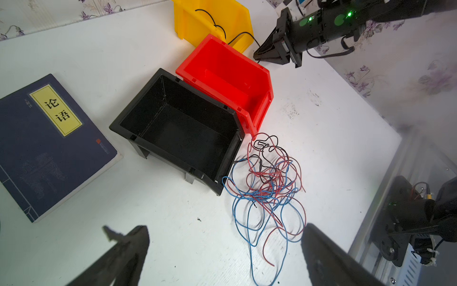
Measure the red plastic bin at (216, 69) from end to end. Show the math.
Physical size: about 18.0 cm
Edge pixels: (195, 49), (267, 110)
Size in pixels = sqrt((267 - 195)^2 + (110 - 49)^2) = 94 px
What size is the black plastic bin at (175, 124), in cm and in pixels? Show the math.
Physical size: about 17.9 cm
Edge pixels: (131, 100), (234, 159)
Size in pixels = sqrt((234 - 131)^2 + (159 - 100)^2) = 119 px
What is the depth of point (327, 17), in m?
0.283
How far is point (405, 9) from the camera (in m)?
0.209
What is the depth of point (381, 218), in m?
0.354
